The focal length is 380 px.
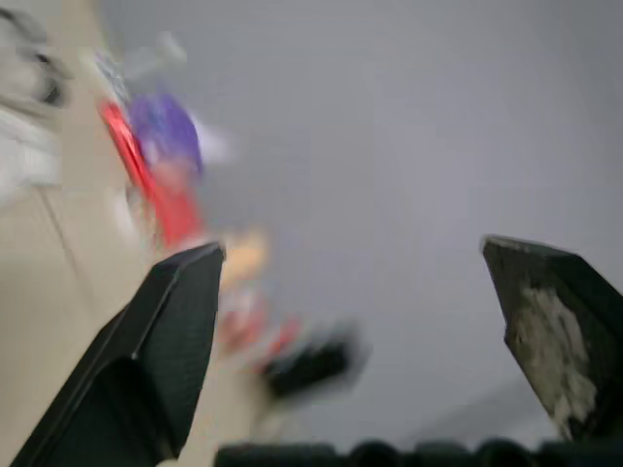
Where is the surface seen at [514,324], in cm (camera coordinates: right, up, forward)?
(4.6, -2.1, 8.5)

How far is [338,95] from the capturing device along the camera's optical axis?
84.2 centimetres

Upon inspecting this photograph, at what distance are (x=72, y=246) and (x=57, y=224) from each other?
0.068ft

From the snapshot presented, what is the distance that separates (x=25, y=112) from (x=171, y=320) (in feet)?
1.087

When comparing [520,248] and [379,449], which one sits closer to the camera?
[379,449]

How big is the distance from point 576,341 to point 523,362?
0.059 ft

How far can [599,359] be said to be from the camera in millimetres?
60

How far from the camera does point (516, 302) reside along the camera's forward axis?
0.084 meters

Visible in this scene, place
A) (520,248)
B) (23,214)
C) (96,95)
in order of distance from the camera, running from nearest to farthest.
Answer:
(520,248) < (23,214) < (96,95)

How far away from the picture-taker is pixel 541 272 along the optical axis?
2.92 inches

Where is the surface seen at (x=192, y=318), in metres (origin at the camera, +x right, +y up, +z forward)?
(-0.024, -0.017, 0.077)

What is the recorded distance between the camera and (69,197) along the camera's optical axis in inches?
12.68

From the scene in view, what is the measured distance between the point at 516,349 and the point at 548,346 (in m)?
0.012

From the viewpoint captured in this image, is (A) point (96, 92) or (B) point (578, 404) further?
(A) point (96, 92)

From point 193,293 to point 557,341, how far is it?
7.2 cm

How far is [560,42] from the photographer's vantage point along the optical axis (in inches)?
33.30

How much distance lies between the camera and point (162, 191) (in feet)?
1.684

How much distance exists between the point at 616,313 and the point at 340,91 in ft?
2.782

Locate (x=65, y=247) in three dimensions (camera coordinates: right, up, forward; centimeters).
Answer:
(-19.3, -1.1, 29.5)

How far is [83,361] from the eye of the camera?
0.061m

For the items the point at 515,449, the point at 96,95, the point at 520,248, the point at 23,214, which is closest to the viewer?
the point at 515,449

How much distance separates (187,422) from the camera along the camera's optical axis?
72 millimetres
